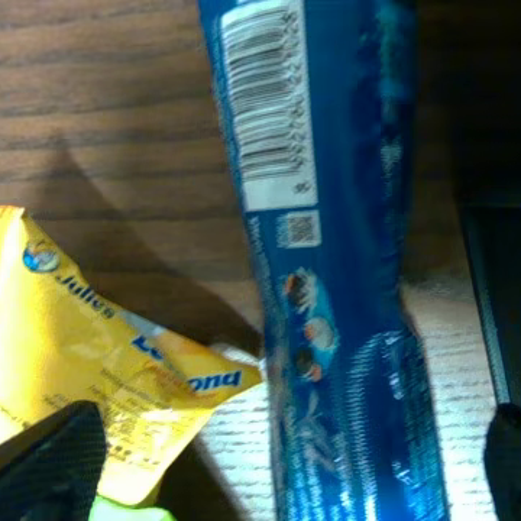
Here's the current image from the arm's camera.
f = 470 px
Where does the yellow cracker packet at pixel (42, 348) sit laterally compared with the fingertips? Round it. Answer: 0.05 m left.
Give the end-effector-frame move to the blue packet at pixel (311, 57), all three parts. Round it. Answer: 0.00 m right / 0.07 m up / 0.01 m forward.
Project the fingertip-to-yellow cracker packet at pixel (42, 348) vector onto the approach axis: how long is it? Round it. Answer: 0.01 m.
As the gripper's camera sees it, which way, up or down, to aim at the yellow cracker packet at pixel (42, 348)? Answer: Up.
